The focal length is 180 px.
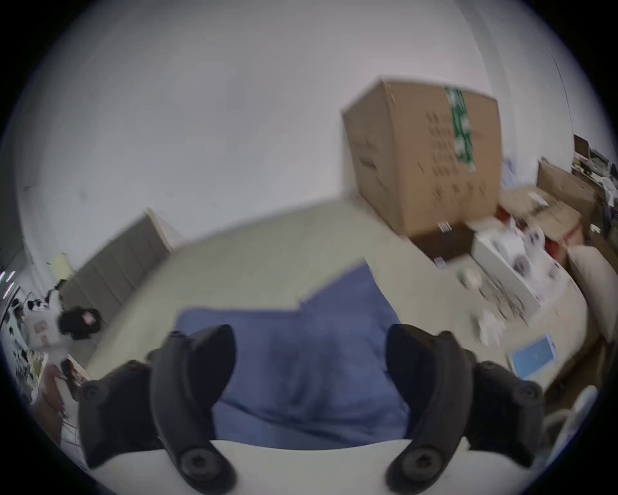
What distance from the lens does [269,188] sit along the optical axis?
1.074m

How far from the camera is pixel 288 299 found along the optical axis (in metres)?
0.480

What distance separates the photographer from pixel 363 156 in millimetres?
716

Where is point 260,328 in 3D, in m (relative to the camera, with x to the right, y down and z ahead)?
(-0.118, 0.199, 0.411)

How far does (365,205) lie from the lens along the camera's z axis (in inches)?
35.78

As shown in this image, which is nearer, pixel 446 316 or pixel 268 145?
pixel 446 316

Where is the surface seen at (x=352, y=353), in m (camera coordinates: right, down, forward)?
(0.083, 0.202, 0.307)

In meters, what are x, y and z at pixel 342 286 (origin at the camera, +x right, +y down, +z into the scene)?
(0.089, 0.102, 0.469)

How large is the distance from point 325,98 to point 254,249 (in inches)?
36.27

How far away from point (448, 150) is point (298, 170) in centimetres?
80.8

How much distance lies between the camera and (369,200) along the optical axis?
0.815 metres

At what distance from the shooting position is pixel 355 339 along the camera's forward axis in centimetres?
33.0

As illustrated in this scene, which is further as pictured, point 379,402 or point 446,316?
point 446,316

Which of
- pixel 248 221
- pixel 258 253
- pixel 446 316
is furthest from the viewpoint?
pixel 248 221

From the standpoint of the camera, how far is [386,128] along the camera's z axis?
1.403ft

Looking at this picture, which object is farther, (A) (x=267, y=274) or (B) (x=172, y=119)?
(B) (x=172, y=119)

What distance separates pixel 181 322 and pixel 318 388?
1.618 ft

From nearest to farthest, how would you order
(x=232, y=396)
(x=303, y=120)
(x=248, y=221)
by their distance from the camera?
(x=232, y=396) < (x=303, y=120) < (x=248, y=221)

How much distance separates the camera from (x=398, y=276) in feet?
1.476

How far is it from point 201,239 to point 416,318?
132.6 cm

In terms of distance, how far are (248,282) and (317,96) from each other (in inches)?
40.41

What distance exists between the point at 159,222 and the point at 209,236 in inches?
19.13

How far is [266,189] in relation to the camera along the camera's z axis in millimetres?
1079
